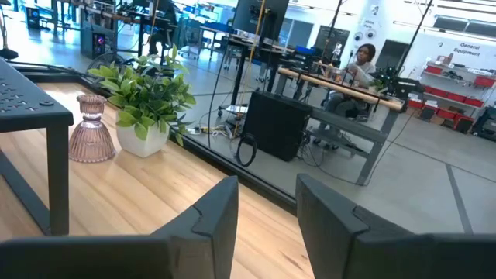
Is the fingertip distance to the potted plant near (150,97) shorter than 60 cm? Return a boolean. true
